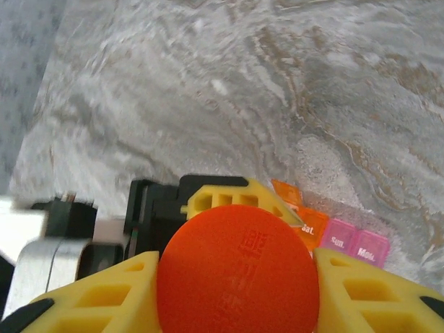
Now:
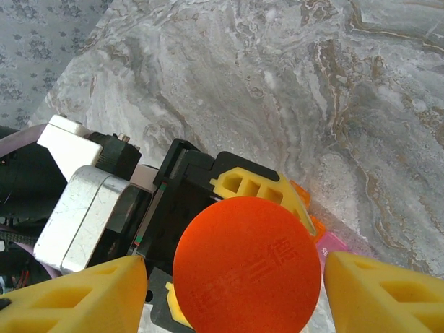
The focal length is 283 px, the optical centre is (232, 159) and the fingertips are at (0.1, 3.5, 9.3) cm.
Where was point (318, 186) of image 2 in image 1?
[304, 175]
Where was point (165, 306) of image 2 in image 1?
out of view
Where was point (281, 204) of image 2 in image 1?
[258, 206]
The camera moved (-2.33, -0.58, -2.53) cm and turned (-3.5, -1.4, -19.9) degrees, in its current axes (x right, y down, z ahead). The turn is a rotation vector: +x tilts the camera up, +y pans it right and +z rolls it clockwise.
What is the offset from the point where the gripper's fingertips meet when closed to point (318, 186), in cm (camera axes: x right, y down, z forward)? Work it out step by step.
In image 1: (304, 175)
Lens distortion: small
Corrected for the turn = (304, 175) rotated by (3.5, 1.4, 19.9) degrees = (304, 183)
Parallax in x = 304 - 318 = -14 px
Pixels from centre = 304 - 232 = 72 px
Depth = (focal length * move right - pixels from centre * move ahead) / parallax = (283 * (-2.33) - 72 * (-2.53)) / (-14) = (-659.39 - (-182.16)) / (-14) = -477.23 / (-14) = 34.1 cm
Right of the camera = (x - centre x) * depth / focal length = (318 - 232) * 34.1 / 283 = 10.4 cm
Down from the camera = (y - centre y) * depth / focal length = (186 - 159) * 34.1 / 283 = 3.3 cm
From the fingertips = (right, down, depth) - fingertips = (10.4, 3.3, 34.1) - (0.1, 3.5, 9.3) = (10.3, -0.2, 24.8) cm
Between the fingers? no
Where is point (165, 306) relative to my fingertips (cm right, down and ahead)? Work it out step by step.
In image 1: out of view, so can't triangulate
Depth: about 15.1 cm
Right of the camera = (x - centre x) * depth / focal length = (165 - 232) * 15.1 / 283 = -3.6 cm
Down from the camera = (y - centre y) * depth / focal length = (306 - 159) * 15.1 / 283 = 7.8 cm
From the fingertips = (right, down, depth) - fingertips = (-3.6, 7.8, 15.1) - (0.1, 3.5, 9.3) = (-3.7, 4.3, 5.8) cm
Between the fingers? no
